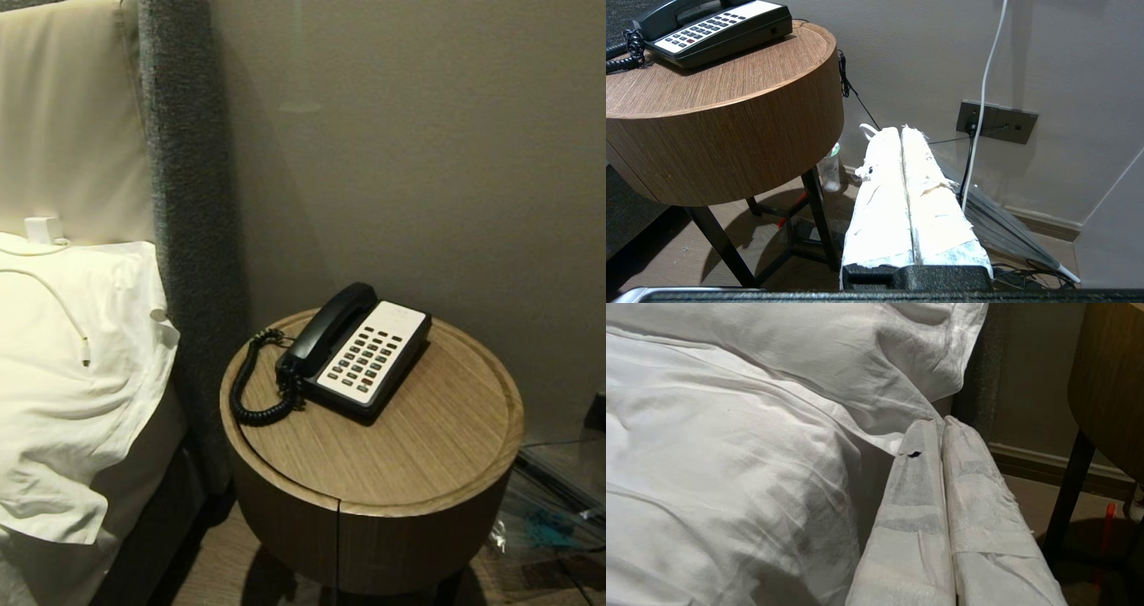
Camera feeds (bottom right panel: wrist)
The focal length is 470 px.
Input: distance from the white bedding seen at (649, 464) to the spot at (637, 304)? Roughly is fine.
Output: 7 in.
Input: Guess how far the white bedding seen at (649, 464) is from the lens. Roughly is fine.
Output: 11 in.
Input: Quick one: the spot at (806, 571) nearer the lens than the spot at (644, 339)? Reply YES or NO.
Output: YES.
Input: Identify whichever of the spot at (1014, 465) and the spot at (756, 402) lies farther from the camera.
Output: The spot at (1014, 465).
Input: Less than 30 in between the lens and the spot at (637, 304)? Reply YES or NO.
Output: YES.
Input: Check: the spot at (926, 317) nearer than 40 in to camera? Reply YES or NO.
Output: YES.
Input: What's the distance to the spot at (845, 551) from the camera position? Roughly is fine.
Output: 14 in.
